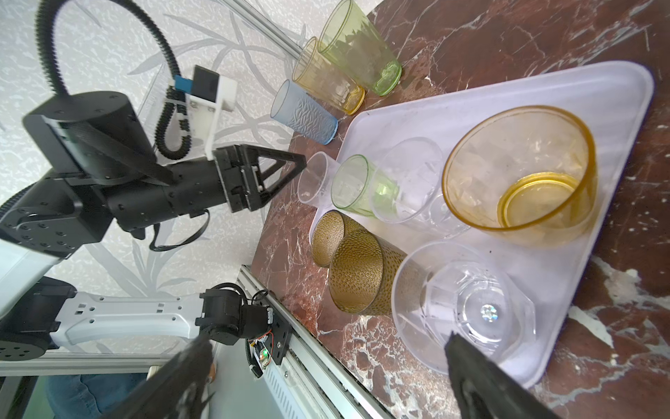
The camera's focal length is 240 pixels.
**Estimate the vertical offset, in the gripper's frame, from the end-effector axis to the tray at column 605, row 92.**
8.3 centimeters up

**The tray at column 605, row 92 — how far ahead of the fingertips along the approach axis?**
Approximately 15.7 centimeters

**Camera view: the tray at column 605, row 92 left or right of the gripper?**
Right

